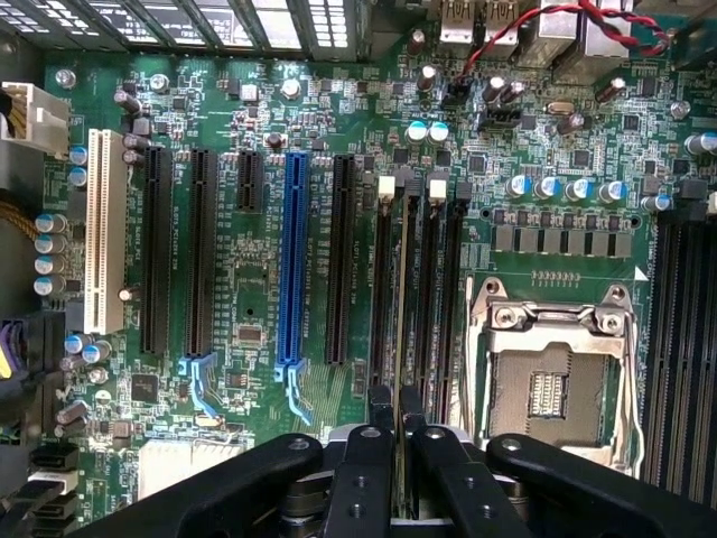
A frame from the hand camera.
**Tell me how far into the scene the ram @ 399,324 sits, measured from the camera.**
About 190 mm.

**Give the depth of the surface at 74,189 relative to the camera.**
The camera is 193 mm from the surface at 74,189.

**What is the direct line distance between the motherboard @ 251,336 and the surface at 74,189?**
It's about 102 mm.

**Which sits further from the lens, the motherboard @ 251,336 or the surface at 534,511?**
The motherboard @ 251,336 is more distant.

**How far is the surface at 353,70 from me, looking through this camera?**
It's roughly 192 mm from the lens.

